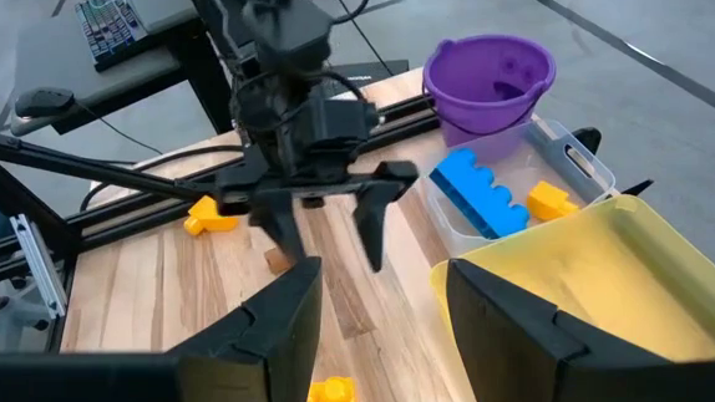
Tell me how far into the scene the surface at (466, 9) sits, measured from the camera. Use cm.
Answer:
I'd say 270.8 centimetres.
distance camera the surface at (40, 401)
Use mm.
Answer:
The depth is 35 millimetres.
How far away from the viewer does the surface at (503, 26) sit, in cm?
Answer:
That's 249.9 centimetres.
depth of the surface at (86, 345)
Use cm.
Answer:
The surface at (86, 345) sits about 52.0 centimetres away.
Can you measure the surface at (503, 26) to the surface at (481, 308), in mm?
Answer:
Approximately 2790 millimetres.
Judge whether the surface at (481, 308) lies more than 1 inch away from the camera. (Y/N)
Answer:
Y
